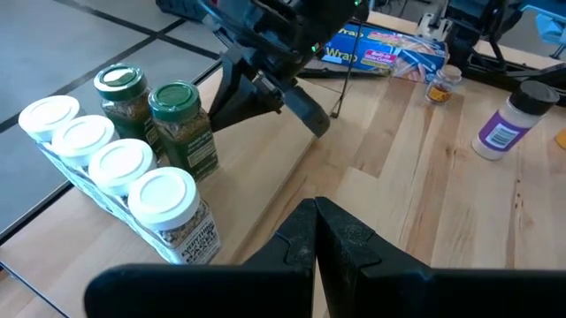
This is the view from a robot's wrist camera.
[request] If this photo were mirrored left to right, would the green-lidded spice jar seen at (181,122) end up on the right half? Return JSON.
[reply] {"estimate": "yes"}
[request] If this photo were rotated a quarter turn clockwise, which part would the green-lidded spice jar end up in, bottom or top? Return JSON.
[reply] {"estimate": "top"}
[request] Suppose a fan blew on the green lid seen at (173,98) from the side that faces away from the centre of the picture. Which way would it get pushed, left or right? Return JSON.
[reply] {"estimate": "right"}
